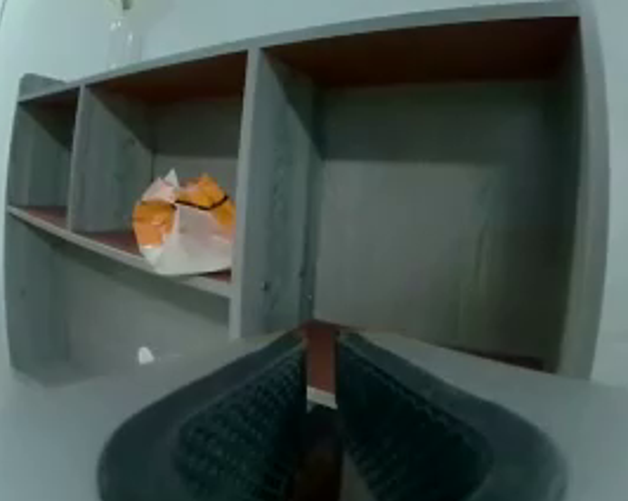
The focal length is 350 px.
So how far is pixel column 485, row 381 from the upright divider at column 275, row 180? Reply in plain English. Straight-line distance, pixel column 485, row 381 to the upright divider at column 275, row 180: 27.2 cm.
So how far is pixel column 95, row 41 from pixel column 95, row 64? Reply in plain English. Straight-line distance, pixel column 95, row 41 to pixel column 95, row 64: 6.6 cm.
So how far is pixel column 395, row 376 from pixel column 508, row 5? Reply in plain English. Straight-line distance, pixel column 395, row 376 to pixel column 508, row 5: 22.3 cm.
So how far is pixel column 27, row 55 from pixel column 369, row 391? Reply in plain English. Straight-line distance, pixel column 27, row 55 to pixel column 369, row 391: 137.8 cm.
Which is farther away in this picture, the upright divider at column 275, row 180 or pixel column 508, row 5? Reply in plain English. From the camera's viewpoint, the farther of the upright divider at column 275, row 180 and pixel column 508, row 5 is the upright divider at column 275, row 180.
